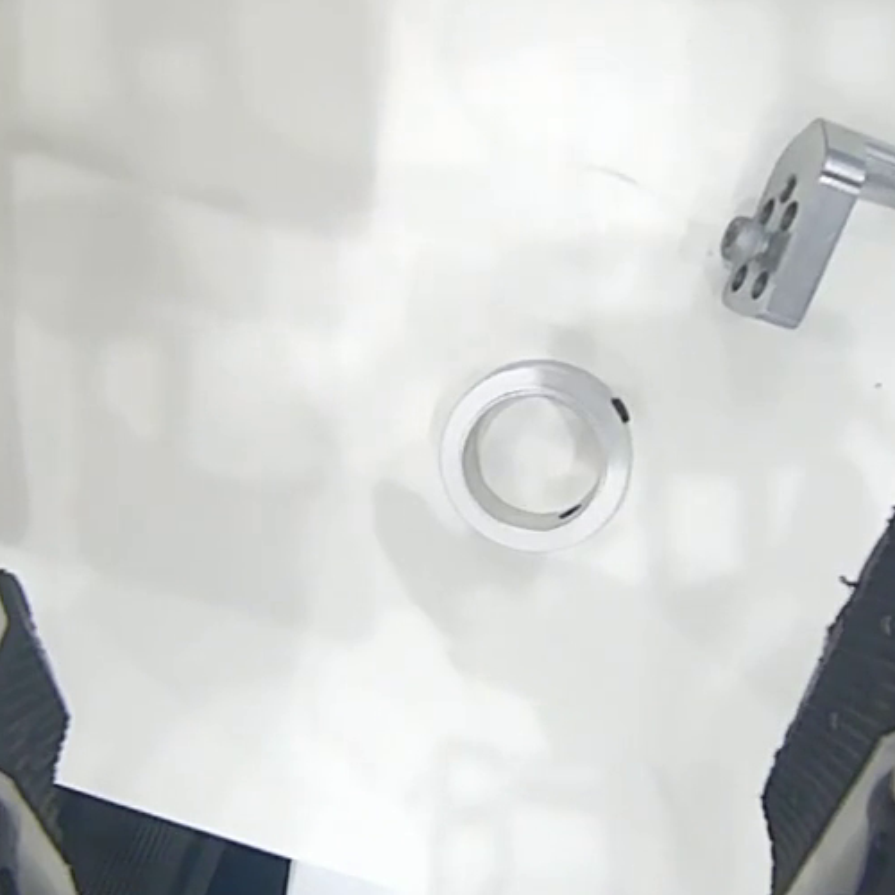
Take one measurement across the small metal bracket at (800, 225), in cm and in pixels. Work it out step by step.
Real span ≈ 4.6 cm
Edge pixels: (723, 292), (893, 147)
Span in pixels = √((893 - 723)² + (292 - 147)²) = 223 px
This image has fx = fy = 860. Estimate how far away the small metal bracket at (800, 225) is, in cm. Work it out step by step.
Distance from the camera = focal length · real span / span in pixels = 860 · 4.6 / 223 = 17.7 cm
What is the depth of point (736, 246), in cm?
18.4
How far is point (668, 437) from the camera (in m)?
0.220
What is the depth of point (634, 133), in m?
0.200
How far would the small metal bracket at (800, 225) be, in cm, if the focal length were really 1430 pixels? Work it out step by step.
Distance from the camera = focal length · real span / span in pixels = 1430 · 4.6 / 223 = 29.5 cm
